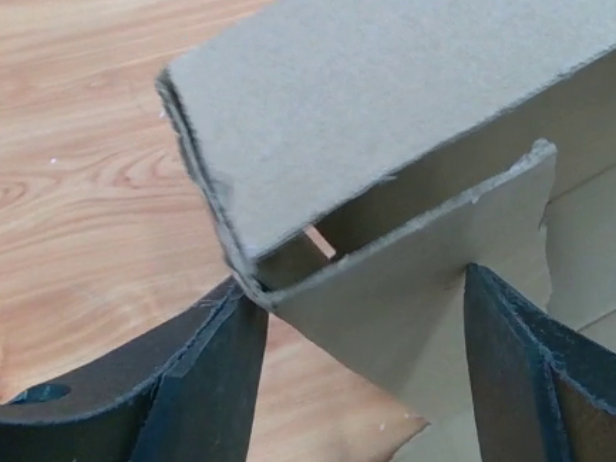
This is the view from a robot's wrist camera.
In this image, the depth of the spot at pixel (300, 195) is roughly 4 in.
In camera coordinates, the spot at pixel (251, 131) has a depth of 5 in.
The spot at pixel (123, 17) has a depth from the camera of 15 in.
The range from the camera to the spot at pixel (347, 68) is 5 in.
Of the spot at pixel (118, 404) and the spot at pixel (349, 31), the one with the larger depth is the spot at pixel (349, 31).
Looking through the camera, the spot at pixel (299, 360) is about 11 in away.
